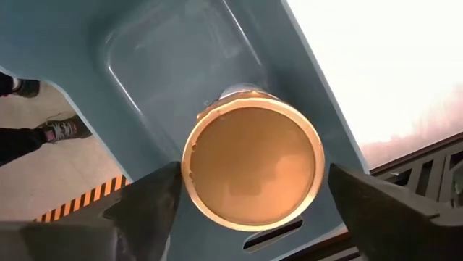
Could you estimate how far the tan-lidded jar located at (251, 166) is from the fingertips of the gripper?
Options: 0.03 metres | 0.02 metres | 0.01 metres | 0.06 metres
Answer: 0.01 metres
